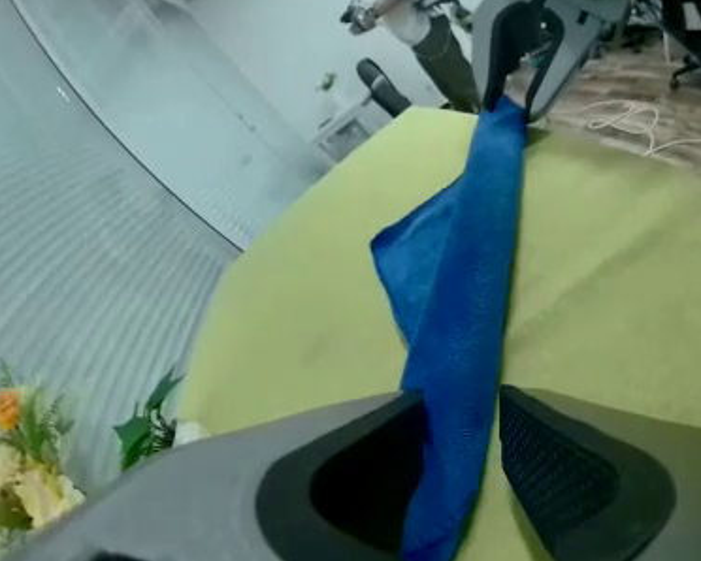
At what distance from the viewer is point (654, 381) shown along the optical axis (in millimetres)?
59

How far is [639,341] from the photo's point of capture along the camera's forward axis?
0.069 meters

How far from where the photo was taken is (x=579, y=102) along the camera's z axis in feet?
4.066

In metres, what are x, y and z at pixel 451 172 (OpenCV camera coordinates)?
(0.091, -0.103, 0.245)

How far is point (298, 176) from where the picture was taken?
1818 mm

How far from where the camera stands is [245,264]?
61.6 cm

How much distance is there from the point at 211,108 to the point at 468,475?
1.723 metres

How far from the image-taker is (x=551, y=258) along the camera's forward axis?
118 mm

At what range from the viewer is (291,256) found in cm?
42.0

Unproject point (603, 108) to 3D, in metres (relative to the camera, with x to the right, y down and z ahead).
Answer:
(1.431, -1.053, 1.046)

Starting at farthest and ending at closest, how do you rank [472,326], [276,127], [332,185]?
[276,127], [332,185], [472,326]

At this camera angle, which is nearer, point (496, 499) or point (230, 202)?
point (496, 499)

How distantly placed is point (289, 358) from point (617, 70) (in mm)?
2602

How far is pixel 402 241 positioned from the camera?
0.734 ft

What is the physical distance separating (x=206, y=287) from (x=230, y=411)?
467 millimetres

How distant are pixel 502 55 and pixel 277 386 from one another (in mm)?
330

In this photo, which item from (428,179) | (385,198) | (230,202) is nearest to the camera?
(428,179)

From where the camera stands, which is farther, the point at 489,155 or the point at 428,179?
the point at 428,179

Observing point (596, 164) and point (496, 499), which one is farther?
point (596, 164)

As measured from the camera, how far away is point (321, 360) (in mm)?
220

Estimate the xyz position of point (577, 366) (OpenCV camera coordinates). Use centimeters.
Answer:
(8.4, 3.7, 8.5)

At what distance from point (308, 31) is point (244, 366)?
298.4 cm

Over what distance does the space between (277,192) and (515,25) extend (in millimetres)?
1339
